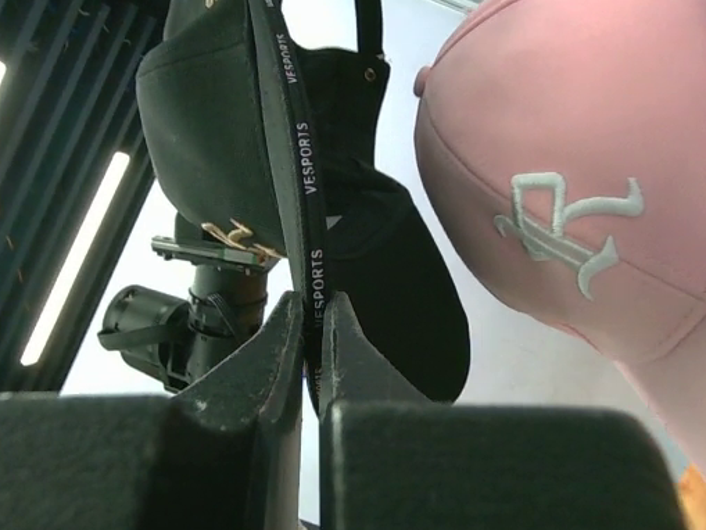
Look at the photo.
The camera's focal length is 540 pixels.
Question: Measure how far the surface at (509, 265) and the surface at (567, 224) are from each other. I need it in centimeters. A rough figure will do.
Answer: Around 4 centimeters.

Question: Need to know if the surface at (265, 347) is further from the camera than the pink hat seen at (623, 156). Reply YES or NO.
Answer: NO.

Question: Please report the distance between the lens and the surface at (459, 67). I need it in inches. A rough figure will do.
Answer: Around 8 inches.

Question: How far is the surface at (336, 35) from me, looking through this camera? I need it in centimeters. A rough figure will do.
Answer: Around 89 centimeters.

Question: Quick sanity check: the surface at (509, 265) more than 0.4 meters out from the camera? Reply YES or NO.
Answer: NO.

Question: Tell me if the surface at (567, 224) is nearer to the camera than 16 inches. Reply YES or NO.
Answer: YES.

